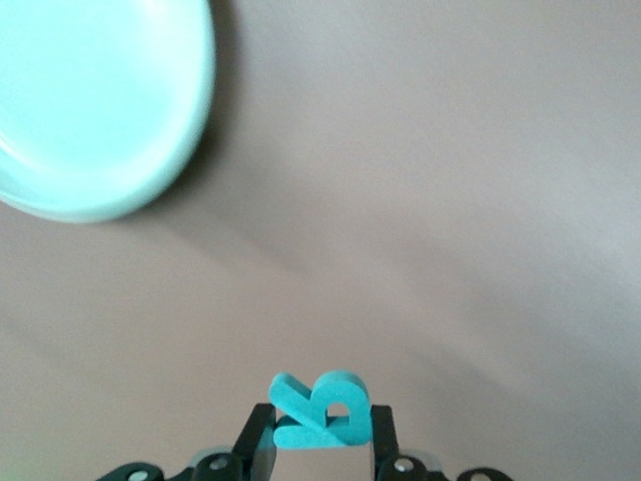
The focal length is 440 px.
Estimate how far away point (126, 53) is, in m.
0.249
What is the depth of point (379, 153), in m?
0.253
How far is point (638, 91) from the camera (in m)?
0.226
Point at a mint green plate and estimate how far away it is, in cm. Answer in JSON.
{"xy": [92, 103], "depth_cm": 26.0}
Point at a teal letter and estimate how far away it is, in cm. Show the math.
Location: (320, 410)
Endpoints: (281, 411), (370, 407)
Span in the image = sqrt((370 - 281)**2 + (411 - 407)**2) = 89 px
Physical span ~ 3.1 cm
Depth = focal length * physical span / span in the image = 440 * 3.1 / 89 = 15.3 cm
